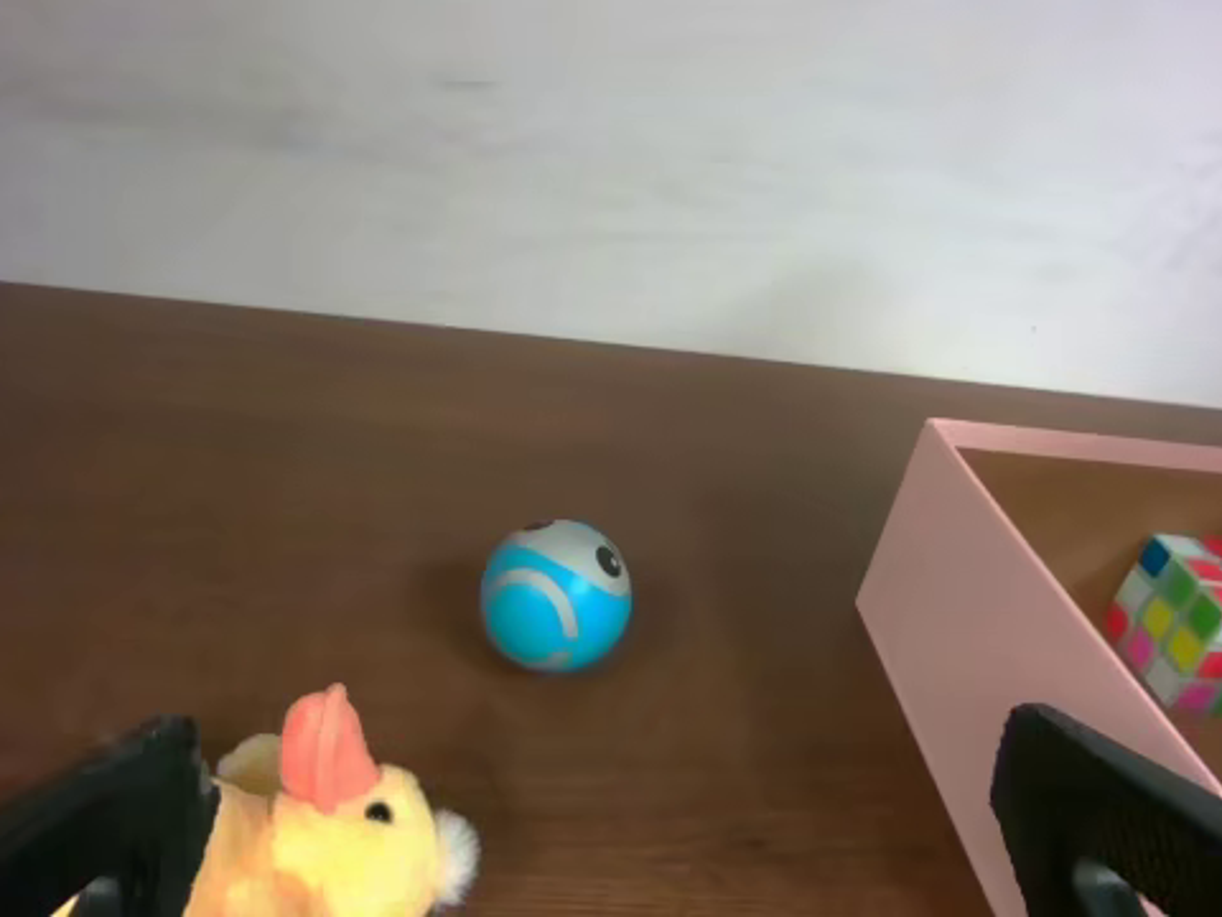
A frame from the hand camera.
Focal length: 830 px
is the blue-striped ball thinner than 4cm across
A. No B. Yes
A.
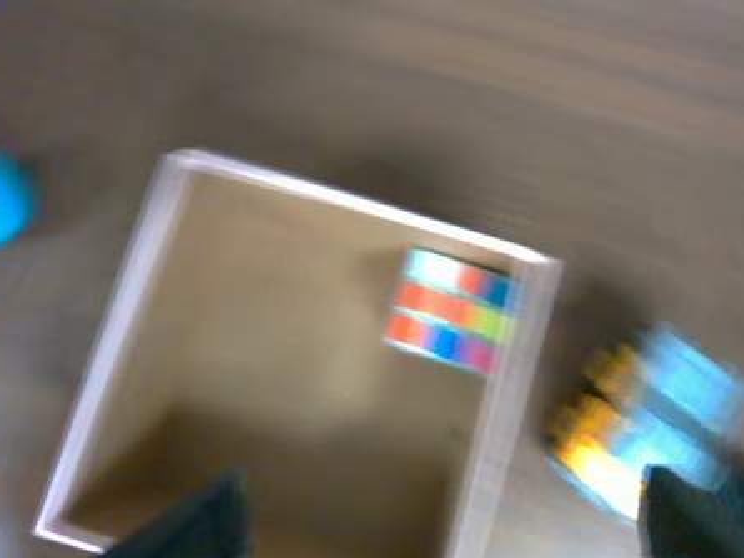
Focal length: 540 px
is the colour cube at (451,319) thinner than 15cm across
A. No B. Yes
B.
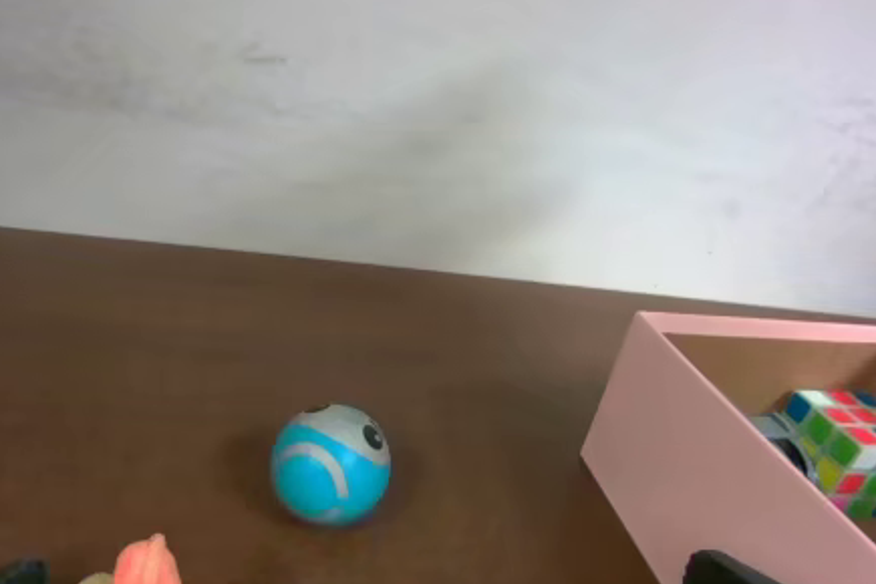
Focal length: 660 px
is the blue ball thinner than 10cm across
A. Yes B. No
A.
